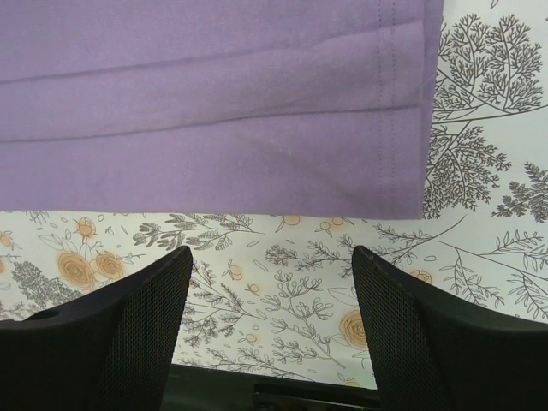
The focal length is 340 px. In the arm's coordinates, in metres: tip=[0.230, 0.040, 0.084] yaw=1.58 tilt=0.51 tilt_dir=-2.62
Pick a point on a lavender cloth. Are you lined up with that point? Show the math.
Lavender cloth: pixel (204, 106)
Going straight down, the gripper lands at: (303, 193)
Error right in the image ≈ -0.064 m
Error up in the image ≈ 0.051 m
Image right, in the arm's axes = (cos(yaw), sin(yaw)) = (cos(1.58), sin(1.58)) = (-0.009, 1.000)
Image up, in the arm's axes = (-sin(yaw), cos(yaw)) = (-1.000, -0.009)
Move = error right × image right + error up × image up = -0.064 × (-0.009, 1.000) + 0.051 × (-1.000, -0.009) = (-0.050, -0.064) m
Goal = tip + move = (0.230, 0.040) + (-0.050, -0.064) = (0.180, -0.024) m
Length of the move = √((-0.050)² + (-0.064)²) = 0.081 m
Lined up (within 0.02 m)? 0.081 ≥ 0.02, so no
